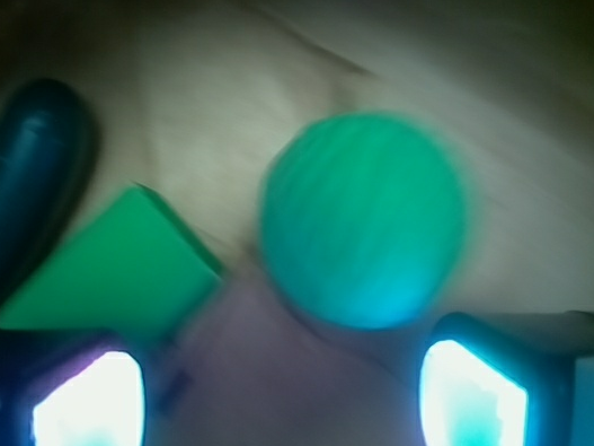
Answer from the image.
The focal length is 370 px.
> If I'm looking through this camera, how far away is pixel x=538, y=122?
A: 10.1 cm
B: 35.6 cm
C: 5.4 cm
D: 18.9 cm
A: 10.1 cm
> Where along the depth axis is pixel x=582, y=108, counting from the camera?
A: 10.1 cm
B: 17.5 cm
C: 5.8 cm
A: 10.1 cm
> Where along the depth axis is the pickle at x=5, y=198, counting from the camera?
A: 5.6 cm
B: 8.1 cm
B: 8.1 cm
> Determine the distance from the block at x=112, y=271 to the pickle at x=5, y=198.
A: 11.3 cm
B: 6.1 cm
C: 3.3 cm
C: 3.3 cm
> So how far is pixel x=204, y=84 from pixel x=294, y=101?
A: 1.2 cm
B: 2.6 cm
B: 2.6 cm
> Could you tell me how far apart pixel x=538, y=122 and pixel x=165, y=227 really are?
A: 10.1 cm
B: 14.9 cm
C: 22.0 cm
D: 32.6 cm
A: 10.1 cm
